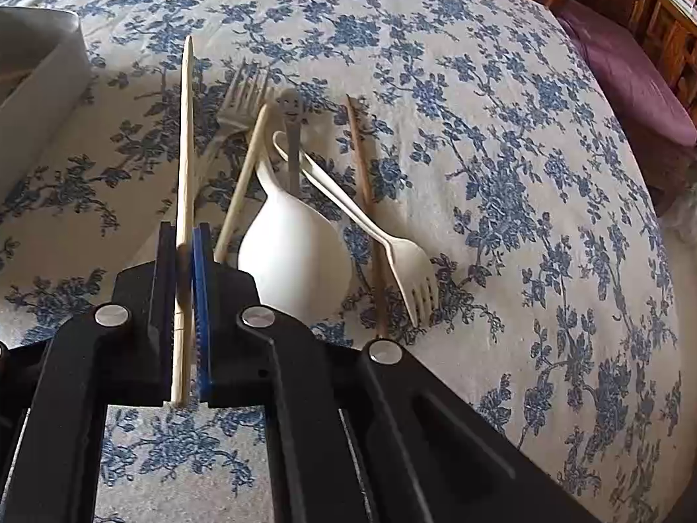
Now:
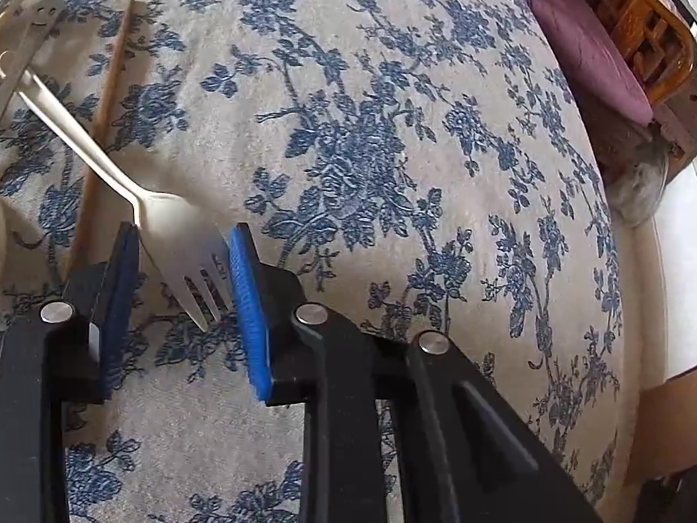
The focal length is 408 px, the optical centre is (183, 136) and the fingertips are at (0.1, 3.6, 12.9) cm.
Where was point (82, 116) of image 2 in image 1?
[348, 182]
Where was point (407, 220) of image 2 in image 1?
[534, 232]
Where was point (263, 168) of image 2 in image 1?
[457, 207]
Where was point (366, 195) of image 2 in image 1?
[511, 219]
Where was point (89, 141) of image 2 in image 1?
[349, 201]
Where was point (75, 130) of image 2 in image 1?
[339, 193]
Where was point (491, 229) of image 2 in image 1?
[580, 234]
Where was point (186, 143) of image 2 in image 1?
[414, 196]
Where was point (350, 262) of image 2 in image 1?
[510, 257]
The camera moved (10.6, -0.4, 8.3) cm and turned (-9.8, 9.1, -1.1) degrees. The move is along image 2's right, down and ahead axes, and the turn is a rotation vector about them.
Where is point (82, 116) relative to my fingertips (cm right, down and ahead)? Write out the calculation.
In image 1: (348, 182)
Lens distortion: too large to triangulate
Depth by eye ≈ 16.9 cm
Right of the camera = (x - centre x) × depth / focal length = (82 - 183) × 16.9 / 408 = -4.2 cm
Down from the camera = (y - centre y) × depth / focal length = (116 - 136) × 16.9 / 408 = -0.8 cm
From the fingertips = (right, down, depth) - fingertips = (-4.2, -0.8, 16.9) - (0.1, 3.6, 12.9) = (-4.3, -4.4, 4.0) cm
Would the fingertips close on that exact spot? no
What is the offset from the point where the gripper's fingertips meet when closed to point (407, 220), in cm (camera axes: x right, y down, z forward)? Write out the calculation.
In image 1: (534, 232)
Lens distortion: too large to triangulate
Depth by eye ≈ 15.3 cm
Right of the camera ≈ 9.6 cm
Down from the camera ≈ 3.6 cm
From the fingertips = (right, down, depth) - fingertips = (9.6, 3.6, 15.3) - (0.1, 3.6, 12.9) = (9.5, 0.0, 2.4) cm
Would the fingertips close on that exact spot? no
